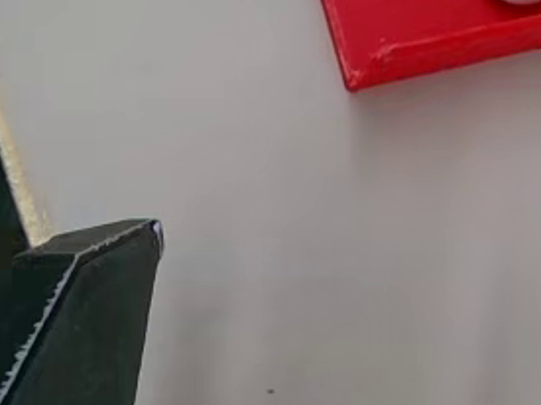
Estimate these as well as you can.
How far away does pixel (x=325, y=81) sit from the point where this was shot?
Options: 0.36 metres | 0.20 metres
0.20 metres
Estimate how far from the lens pixel (x=532, y=44) is.
Options: 0.13 metres | 0.08 metres | 0.21 metres
0.21 metres
i need the depth for pixel (x=215, y=360)
Options: 0.63 metres | 0.19 metres | 0.35 metres
0.19 metres
Can you tell how far pixel (x=508, y=225) is from the camera?
Options: 0.21 metres | 0.36 metres
0.21 metres
Determine whether pixel (x=414, y=87) is located at a distance greater than 0.4 metres from the camera.
Options: No | Yes
No
